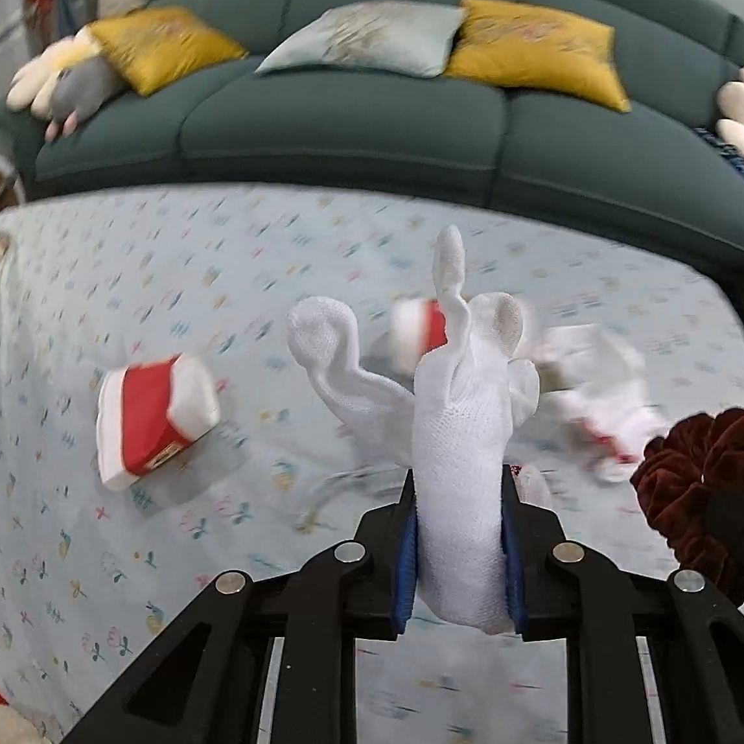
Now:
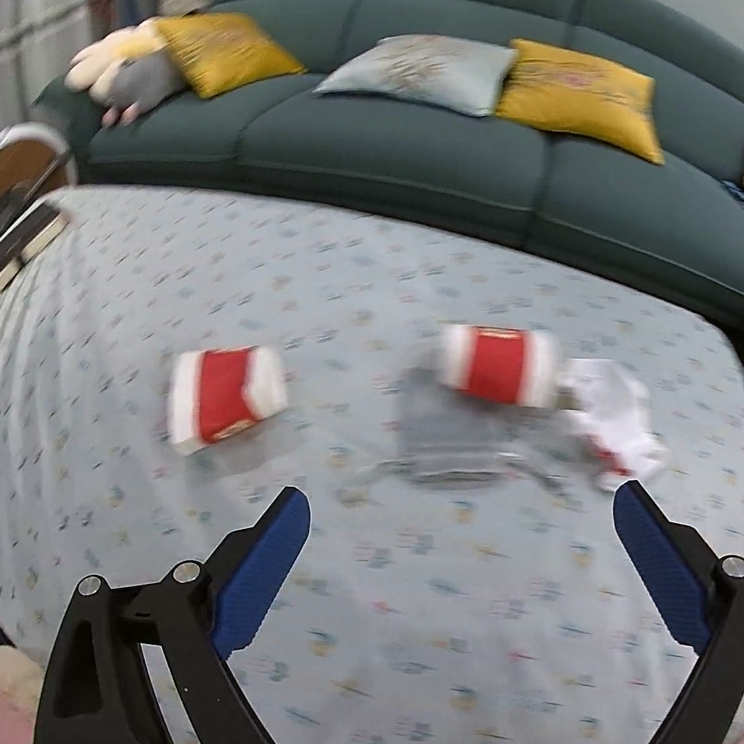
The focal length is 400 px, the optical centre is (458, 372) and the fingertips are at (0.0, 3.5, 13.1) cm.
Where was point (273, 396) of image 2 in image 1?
[202, 411]
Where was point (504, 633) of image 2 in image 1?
[502, 663]
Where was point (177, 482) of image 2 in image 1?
[119, 521]
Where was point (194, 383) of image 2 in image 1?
[120, 407]
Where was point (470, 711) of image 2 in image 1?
out of view
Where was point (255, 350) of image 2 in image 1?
[178, 361]
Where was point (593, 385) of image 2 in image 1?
[579, 357]
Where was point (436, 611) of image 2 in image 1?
[420, 647]
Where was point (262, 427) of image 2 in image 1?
[198, 448]
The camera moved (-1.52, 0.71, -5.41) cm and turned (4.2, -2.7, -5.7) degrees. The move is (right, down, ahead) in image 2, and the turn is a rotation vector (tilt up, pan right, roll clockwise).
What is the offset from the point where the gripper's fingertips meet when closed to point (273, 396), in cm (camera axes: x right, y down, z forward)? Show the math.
Same point in image 1: (202, 411)
Lens distortion: too large to triangulate
Depth ≈ 25.5 cm
Right of the camera ≈ -12.8 cm
Down from the camera ≈ 1.6 cm
Offset = (right, down, depth) − fingertips = (-12.8, 1.6, 25.5) − (0.0, 3.5, 13.1) = (-12.8, -1.9, 12.4) cm
Would the fingertips close on that exact spot? no
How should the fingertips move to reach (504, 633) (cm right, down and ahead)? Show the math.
Same point in image 1: (502, 663)
Lens distortion: too large to triangulate
Depth ≈ 22.3 cm
Right of the camera ≈ 3.0 cm
Down from the camera ≈ 17.3 cm
Offset = (right, down, depth) − fingertips = (3.0, 17.3, 22.3) − (0.0, 3.5, 13.1) = (3.0, 13.8, 9.2) cm
Would the fingertips close on that exact spot? no
